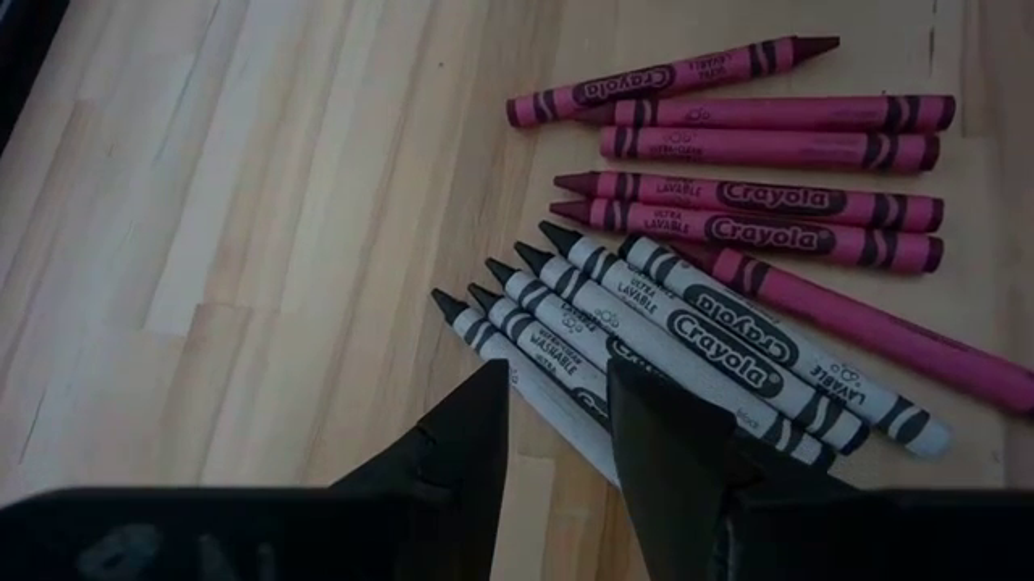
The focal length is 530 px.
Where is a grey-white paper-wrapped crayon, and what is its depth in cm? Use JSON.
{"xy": [719, 347], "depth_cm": 12.1}
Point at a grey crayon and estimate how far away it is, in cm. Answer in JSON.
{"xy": [895, 417], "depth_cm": 10.8}
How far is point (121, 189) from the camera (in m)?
0.216
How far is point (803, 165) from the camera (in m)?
0.133
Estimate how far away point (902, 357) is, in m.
0.113
